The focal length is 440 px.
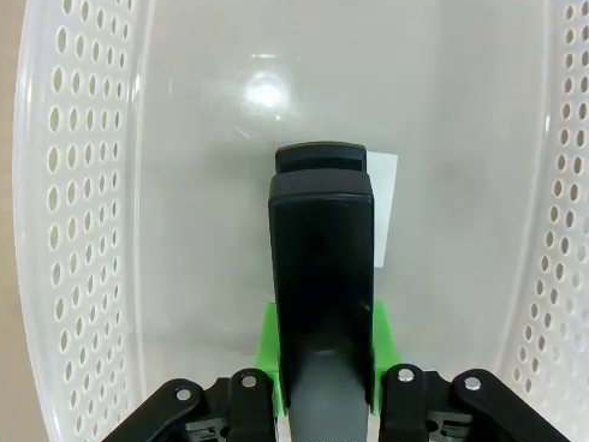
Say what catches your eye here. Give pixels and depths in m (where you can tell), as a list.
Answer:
- stapler [320, 258]: 0.107 m
- small white label [382, 211]

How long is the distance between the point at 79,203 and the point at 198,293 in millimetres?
71

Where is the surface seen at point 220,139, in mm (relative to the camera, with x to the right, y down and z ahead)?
(-31, -33, 178)

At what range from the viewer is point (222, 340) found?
19.6 cm

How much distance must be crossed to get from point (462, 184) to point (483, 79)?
0.049 m

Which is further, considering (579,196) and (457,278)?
(457,278)

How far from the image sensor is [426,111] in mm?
177

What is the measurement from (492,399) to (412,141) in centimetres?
11.8

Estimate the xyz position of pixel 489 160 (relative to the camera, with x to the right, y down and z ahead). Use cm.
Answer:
(8.8, -2.7, 18.3)

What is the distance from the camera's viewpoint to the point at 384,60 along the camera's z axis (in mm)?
172

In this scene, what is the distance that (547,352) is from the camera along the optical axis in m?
0.174

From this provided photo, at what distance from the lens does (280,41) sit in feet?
0.557

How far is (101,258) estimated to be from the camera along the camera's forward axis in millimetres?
161

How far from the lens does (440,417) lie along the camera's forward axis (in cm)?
9.7

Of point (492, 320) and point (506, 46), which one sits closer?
point (506, 46)

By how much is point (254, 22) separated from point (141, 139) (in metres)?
0.068

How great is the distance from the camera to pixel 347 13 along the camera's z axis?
0.550ft
